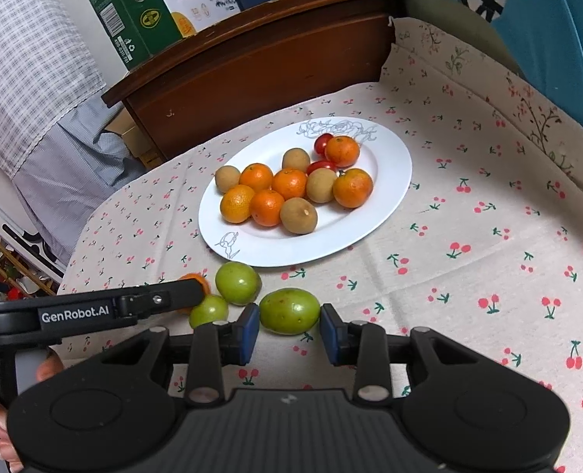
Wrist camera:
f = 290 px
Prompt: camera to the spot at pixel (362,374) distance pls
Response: 0.07 meters or so.

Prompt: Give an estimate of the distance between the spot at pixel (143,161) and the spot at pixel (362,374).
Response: Best guess: 0.70 meters.

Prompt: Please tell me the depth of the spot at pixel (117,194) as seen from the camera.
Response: The camera is 0.43 meters from the spot at pixel (117,194).

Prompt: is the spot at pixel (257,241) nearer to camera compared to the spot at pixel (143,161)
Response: yes

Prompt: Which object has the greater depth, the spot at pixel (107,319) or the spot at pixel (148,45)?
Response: The spot at pixel (148,45) is the more distant one.

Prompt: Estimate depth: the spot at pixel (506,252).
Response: Close to 0.15 meters.

